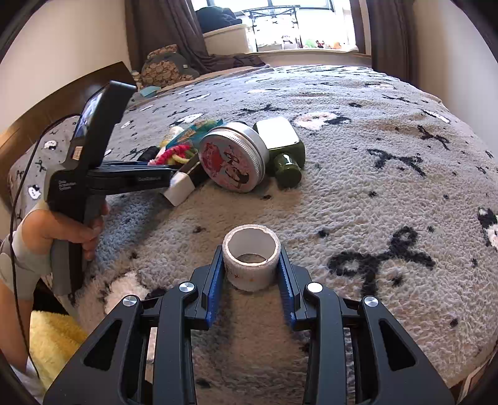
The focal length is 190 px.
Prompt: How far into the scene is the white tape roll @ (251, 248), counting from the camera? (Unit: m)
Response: 0.117 metres.

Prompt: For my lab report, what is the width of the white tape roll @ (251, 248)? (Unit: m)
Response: 0.029 metres.

